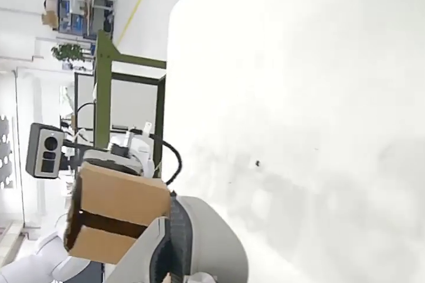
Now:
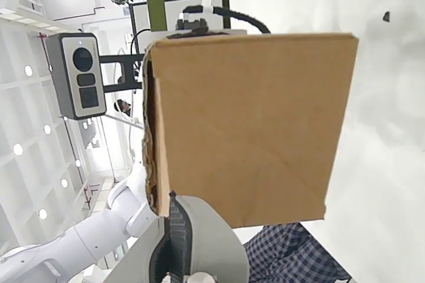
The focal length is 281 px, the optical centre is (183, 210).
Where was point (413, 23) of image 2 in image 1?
[271, 172]
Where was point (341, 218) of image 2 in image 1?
hidden
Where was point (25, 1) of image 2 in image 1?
out of view
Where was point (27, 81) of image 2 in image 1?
out of view
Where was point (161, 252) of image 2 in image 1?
on the gripper
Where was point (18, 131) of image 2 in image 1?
out of view
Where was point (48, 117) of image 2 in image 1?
out of view
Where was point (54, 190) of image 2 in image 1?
out of view
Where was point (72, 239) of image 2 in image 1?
out of view
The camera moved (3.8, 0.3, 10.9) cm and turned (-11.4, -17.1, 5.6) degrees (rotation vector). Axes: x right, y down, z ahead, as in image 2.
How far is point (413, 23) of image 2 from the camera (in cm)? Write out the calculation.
Match in image 1: (271, 172)
Lens distortion: too large to triangulate
Depth: about 18.9 cm
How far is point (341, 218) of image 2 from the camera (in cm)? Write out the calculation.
Match in image 1: hidden, so can't triangulate
Depth: about 33.2 cm
